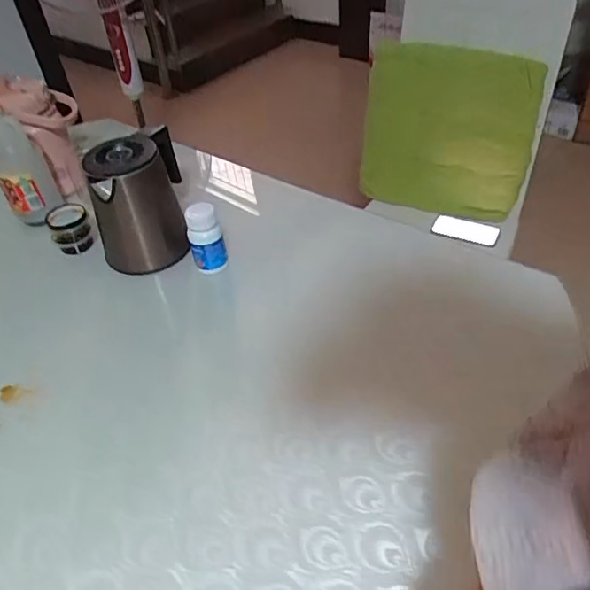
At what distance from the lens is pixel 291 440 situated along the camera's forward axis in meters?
0.624

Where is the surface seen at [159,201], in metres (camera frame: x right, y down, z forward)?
(-0.206, -0.142, 0.831)

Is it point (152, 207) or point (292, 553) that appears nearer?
point (292, 553)

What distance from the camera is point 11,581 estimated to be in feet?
1.796

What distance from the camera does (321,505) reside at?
0.569 metres

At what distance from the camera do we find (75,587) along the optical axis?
52.9 cm

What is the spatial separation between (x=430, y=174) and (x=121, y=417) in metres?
1.031

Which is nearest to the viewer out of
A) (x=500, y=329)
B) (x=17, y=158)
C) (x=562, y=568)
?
(x=562, y=568)

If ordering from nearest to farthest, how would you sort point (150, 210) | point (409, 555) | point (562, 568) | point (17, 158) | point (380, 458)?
point (562, 568) → point (409, 555) → point (380, 458) → point (150, 210) → point (17, 158)

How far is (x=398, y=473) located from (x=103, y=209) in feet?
1.842

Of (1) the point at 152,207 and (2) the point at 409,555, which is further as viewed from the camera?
(1) the point at 152,207

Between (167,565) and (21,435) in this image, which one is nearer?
(167,565)

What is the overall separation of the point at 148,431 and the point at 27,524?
15.7 cm

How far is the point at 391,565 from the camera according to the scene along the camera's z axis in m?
0.519

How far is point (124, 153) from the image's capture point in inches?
32.79

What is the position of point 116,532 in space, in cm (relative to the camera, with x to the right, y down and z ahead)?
(-18.8, 25.0, 56.9)

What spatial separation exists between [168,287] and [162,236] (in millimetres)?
87

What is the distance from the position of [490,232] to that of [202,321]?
31.35 inches

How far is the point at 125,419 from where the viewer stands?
67.1 centimetres

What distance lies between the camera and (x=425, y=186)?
1410mm

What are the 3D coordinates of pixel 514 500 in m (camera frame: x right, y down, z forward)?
(0.147, 0.138, 0.366)

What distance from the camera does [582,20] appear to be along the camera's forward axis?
2.035 m
